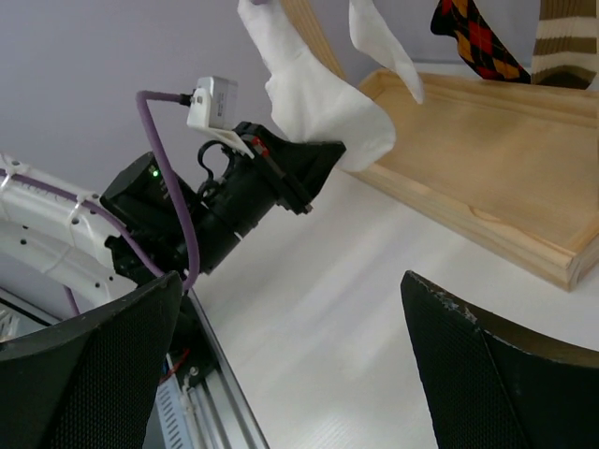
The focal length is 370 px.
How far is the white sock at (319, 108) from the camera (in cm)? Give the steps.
True size ≈ 19.5 cm
Endpoints: (249, 35), (372, 162)
Apparent size = √((372 - 249)² + (162 - 35)²) = 177 px
Distance from the camera = focal length · true size / apparent size = 370 · 19.5 / 177 = 40.8 cm
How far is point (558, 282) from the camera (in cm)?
37.1
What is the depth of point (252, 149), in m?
0.331
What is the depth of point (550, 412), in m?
0.064
